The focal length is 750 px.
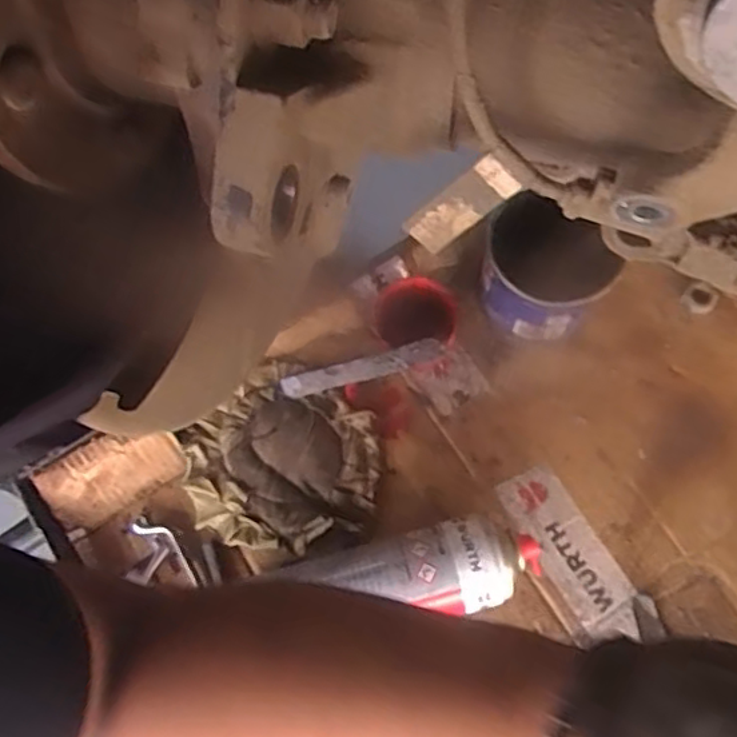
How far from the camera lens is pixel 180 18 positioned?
0.205 metres

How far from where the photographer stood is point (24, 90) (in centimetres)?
25.4

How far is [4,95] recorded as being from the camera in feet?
0.813

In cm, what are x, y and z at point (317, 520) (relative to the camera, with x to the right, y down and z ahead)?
(-3.9, 11.4, 56.4)

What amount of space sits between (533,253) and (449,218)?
0.376 meters

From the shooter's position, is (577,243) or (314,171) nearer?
(314,171)

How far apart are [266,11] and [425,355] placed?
385mm

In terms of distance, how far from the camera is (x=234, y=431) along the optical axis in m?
0.601

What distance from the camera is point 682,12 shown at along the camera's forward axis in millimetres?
139

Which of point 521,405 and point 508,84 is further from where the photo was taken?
point 521,405

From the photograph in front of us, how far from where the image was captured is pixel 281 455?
595mm

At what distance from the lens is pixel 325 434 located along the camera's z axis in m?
0.599

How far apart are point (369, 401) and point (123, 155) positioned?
0.327 meters

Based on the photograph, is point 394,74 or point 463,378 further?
point 463,378

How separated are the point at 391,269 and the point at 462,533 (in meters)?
0.228

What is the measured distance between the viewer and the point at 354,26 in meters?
0.226

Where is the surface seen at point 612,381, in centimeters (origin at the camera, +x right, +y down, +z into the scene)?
(19.6, 1.0, 60.3)

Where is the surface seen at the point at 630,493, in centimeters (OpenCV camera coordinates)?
(20.3, 9.6, 58.0)

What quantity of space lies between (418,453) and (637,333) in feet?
0.675

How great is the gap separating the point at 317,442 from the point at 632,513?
0.250m

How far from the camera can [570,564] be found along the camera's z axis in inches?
22.53
